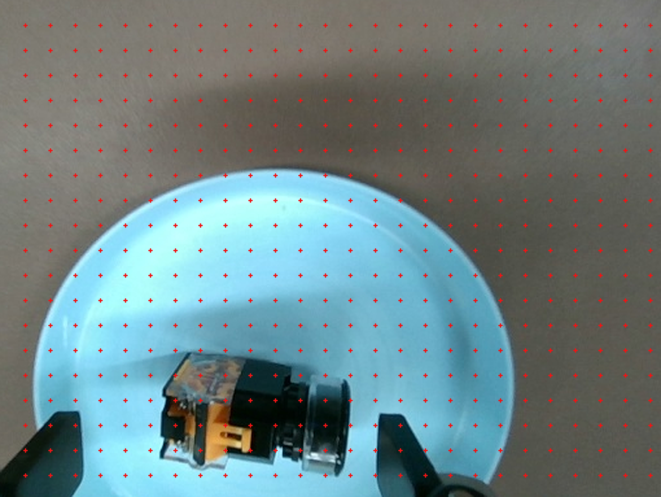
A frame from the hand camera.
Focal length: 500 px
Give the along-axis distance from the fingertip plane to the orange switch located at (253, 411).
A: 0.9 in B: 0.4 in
B: 0.4 in
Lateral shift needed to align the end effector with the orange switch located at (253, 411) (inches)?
Right by 0.3 in.
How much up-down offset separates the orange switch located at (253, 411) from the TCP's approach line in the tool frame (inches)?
Up by 0.2 in.
